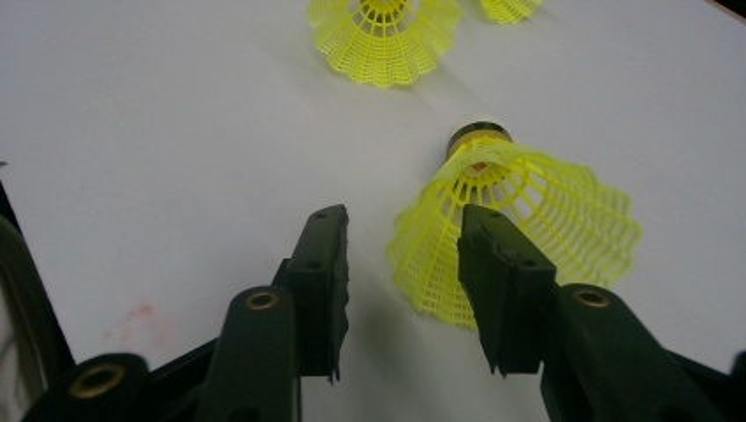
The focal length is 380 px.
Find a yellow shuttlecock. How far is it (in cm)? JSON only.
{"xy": [382, 39], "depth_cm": 20.1}
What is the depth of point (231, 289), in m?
0.12
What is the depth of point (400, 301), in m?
0.13
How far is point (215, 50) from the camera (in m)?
0.18
